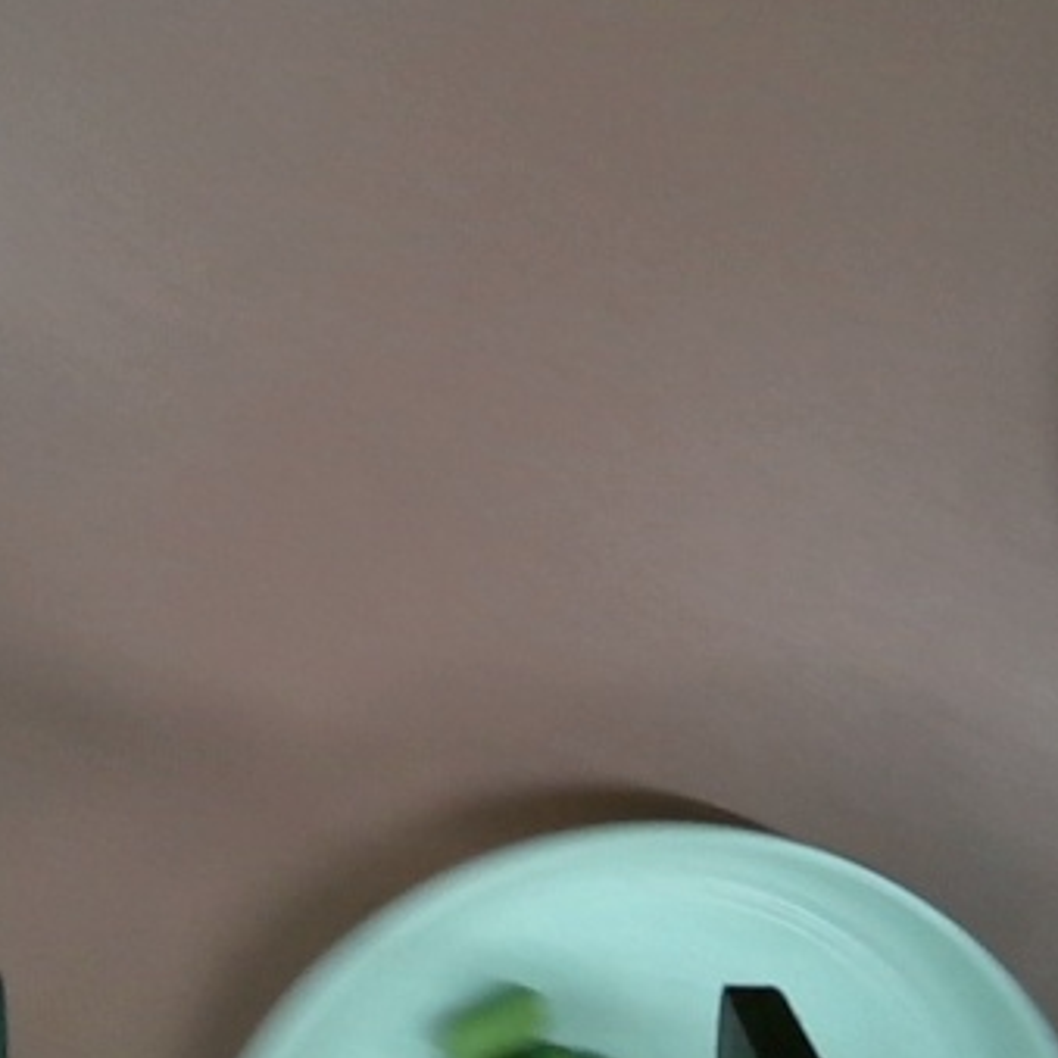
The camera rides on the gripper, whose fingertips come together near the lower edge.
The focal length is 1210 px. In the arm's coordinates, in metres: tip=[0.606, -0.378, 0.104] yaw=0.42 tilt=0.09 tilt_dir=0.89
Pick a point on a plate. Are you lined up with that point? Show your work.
Plate: pixel (628, 922)
Spot straight below the gripper: (357, 837)
Gap right in the picture ≈ 0.059 m
Gap up in the picture ≈ -0.019 m
Picture right, in the arm's axes = (cos(yaw), sin(yaw)) = (cos(0.42), sin(0.42)) = (0.913, 0.408)
Picture up, in the arm's axes = (-sin(yaw), cos(yaw)) = (-0.408, 0.913)
Move = gap right · picture right + gap up · picture up = 0.059 · (0.913, 0.408) + (-0.019) · (-0.408, 0.913) = (0.062, 0.007) m
Goal = tip + move = (0.606, -0.378) + (0.062, 0.007) = (0.668, -0.371) m
Distance to move = √(0.062² + 0.007²) = 0.062 m
Lined up (within 0.02 m)? 0.062 ≥ 0.02, so no
